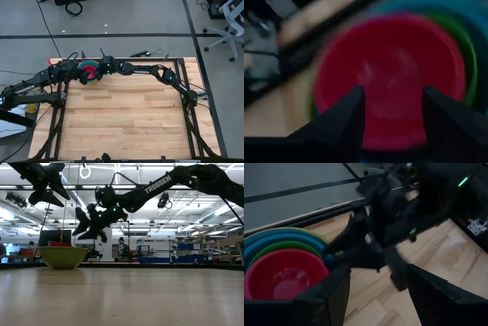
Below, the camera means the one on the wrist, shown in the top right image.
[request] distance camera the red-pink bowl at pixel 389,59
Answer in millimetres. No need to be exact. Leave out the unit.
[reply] 203
